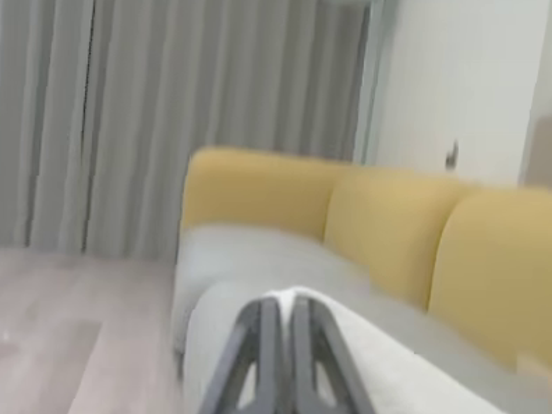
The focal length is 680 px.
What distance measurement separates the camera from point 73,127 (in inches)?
146.26

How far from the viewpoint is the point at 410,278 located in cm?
186.2

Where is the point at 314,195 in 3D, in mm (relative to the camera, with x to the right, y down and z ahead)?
(165, -47, 2990)

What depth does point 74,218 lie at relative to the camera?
3.751 m

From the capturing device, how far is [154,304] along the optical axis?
278.8 cm

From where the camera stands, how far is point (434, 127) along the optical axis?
2769 millimetres

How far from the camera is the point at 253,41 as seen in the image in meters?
3.849

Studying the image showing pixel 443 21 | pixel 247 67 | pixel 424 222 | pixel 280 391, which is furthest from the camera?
pixel 247 67

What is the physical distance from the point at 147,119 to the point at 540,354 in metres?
2.922

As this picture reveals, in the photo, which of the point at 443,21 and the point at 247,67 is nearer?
the point at 443,21

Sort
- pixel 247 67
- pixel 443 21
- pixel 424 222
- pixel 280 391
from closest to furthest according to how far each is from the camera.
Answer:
pixel 280 391, pixel 424 222, pixel 443 21, pixel 247 67

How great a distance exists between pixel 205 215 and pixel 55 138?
1.203m

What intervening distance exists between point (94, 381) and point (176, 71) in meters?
2.297

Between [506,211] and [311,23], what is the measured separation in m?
2.628

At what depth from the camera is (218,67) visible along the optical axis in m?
3.828

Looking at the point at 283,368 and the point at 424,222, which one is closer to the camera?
the point at 283,368

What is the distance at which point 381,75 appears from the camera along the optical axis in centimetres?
358.0

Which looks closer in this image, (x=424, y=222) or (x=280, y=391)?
(x=280, y=391)

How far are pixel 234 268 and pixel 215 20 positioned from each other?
228.2cm

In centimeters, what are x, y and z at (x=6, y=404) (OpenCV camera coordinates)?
(-65.1, 47.7, 160.6)

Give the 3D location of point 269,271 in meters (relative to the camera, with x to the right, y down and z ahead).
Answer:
(-0.018, 0.174, 1.836)

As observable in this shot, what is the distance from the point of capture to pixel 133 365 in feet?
6.555

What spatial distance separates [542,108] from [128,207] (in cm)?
242.9
